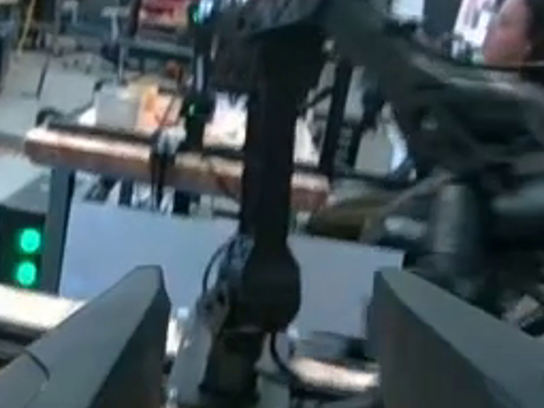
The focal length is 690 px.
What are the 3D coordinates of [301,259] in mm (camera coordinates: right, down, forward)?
(66, 132, 1664)

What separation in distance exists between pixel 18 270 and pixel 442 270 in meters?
1.993

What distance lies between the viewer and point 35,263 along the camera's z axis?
215.9cm

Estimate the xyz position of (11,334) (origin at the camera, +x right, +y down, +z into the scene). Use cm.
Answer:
(-28.9, 14.5, 74.8)

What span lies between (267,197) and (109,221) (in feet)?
3.548

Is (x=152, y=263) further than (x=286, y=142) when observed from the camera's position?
Yes

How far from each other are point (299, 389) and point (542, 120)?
1.335 ft

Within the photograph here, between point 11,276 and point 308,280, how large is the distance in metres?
1.083

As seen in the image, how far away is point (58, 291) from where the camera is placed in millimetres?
1763

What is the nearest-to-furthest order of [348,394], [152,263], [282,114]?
1. [282,114]
2. [348,394]
3. [152,263]

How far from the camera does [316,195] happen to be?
173.4 cm

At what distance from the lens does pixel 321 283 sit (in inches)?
66.39

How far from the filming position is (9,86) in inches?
225.12

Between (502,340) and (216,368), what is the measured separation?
649 millimetres

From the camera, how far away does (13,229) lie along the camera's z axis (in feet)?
7.141

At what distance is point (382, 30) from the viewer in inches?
20.71

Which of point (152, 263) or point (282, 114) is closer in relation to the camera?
point (282, 114)

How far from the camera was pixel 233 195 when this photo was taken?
5.513 feet

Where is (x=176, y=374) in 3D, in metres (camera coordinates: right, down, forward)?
(-0.103, 0.180, 0.727)

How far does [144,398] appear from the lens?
85 mm

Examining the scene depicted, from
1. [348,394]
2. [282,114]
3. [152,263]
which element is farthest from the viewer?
[152,263]

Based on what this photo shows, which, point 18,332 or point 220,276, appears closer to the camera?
point 220,276

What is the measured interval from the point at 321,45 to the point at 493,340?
603 mm
